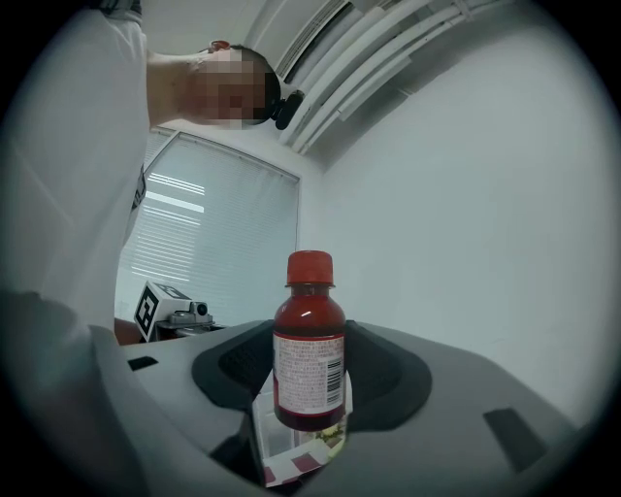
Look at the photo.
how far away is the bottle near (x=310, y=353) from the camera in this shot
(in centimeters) 6.8
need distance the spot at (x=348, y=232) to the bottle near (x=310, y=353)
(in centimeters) 94.9
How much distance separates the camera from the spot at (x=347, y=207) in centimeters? 102.6
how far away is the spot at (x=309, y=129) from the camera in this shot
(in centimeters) 102.4
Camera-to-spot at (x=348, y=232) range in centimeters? 96.9
